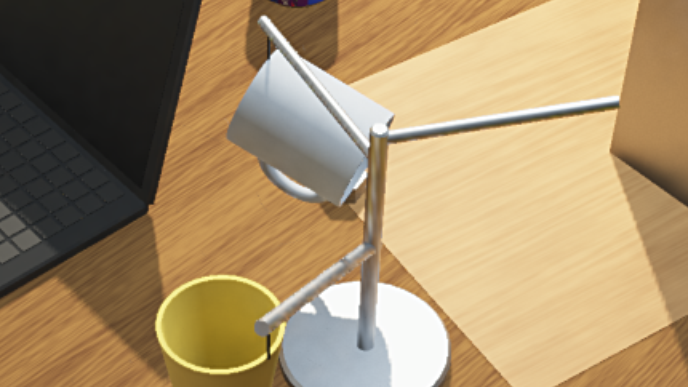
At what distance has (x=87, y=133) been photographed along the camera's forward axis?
1366 millimetres

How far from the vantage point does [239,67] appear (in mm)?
1465

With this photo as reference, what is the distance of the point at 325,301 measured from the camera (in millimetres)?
1270

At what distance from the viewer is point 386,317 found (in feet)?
4.138

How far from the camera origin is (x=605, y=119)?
4.710ft

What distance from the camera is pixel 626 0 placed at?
154.4 cm

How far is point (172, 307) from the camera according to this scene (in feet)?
3.563

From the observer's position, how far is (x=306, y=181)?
120.9 cm
